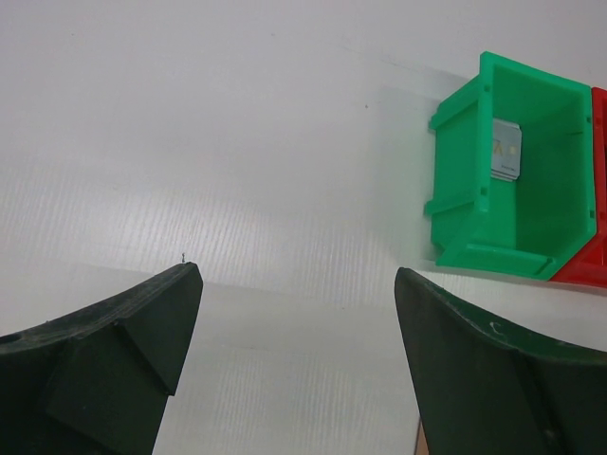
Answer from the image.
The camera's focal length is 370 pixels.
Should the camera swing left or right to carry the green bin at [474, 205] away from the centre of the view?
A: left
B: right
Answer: A: left
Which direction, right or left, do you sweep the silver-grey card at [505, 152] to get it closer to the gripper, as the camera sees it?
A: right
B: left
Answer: B: left
